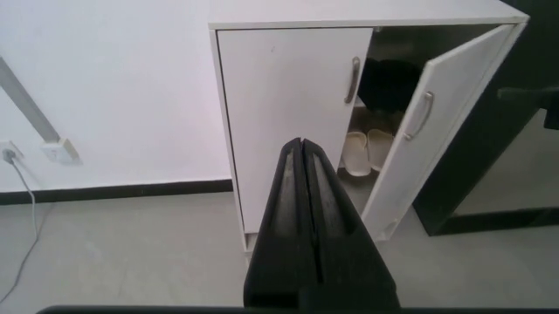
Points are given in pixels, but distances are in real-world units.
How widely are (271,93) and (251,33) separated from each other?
0.108 meters

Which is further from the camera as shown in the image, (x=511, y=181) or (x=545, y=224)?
(x=545, y=224)

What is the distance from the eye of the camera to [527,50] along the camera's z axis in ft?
2.031

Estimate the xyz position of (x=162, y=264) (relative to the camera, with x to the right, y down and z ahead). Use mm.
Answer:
(-376, 343, 928)

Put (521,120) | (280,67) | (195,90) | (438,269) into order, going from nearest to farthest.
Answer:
(280,67)
(521,120)
(195,90)
(438,269)

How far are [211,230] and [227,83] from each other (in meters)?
0.679

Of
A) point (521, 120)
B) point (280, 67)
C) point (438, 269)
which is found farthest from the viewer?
point (438, 269)

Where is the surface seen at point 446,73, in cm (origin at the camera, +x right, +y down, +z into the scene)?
(25.3, -12.8, 43.1)

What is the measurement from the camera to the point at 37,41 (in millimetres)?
670

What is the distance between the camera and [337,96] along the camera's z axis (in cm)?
51.7

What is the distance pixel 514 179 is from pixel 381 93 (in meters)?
0.512

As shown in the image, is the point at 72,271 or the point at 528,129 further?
the point at 72,271

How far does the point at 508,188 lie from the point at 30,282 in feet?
4.843

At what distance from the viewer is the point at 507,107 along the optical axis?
2.196ft

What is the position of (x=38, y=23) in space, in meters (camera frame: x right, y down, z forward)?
(-0.535, -0.303, 0.644)

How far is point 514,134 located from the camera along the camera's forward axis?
0.657m

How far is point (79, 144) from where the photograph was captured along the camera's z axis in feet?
2.926

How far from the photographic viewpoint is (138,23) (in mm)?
662

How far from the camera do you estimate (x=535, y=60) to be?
0.602 meters

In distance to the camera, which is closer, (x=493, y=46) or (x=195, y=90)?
(x=493, y=46)

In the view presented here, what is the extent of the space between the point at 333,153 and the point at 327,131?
0.071m

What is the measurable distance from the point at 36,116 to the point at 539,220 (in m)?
1.686

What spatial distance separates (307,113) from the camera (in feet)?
1.760
